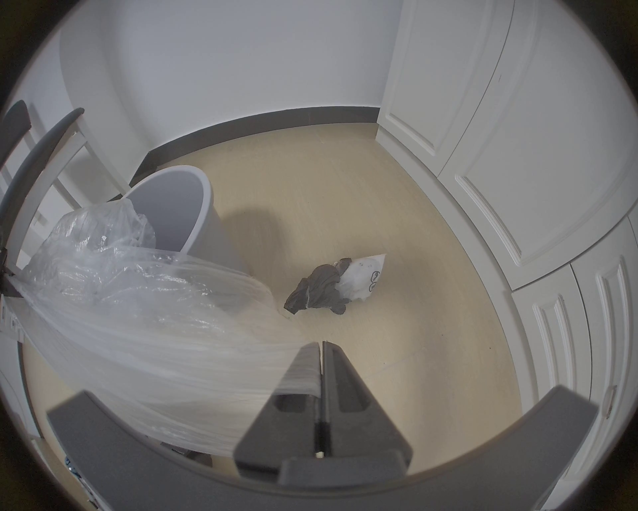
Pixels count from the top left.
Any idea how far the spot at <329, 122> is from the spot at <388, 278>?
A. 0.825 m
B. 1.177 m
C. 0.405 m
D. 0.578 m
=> A
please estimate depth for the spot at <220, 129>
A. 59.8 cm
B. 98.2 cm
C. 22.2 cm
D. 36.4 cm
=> A
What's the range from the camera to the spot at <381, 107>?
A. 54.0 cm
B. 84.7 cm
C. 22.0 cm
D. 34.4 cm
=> A
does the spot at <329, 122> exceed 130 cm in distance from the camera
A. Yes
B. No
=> B
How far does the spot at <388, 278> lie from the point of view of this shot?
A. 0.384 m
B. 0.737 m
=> A
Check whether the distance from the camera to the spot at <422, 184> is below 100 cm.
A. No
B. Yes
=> B
